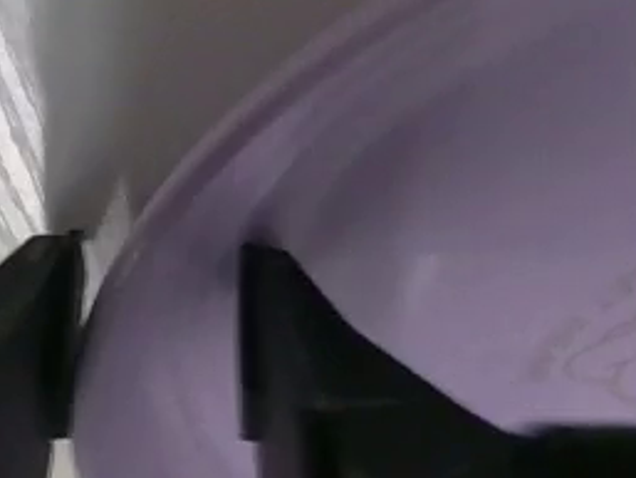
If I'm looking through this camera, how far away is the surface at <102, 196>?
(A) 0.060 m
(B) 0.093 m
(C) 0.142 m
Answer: (C)
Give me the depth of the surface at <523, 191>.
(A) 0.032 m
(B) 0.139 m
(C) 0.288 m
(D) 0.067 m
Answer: (B)
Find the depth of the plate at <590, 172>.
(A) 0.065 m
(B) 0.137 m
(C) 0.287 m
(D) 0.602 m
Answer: (B)
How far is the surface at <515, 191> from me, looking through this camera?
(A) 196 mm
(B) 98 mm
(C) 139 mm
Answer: (C)
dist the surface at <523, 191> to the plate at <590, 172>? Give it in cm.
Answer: 0.9 cm
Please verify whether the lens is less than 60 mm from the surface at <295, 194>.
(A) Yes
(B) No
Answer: (B)
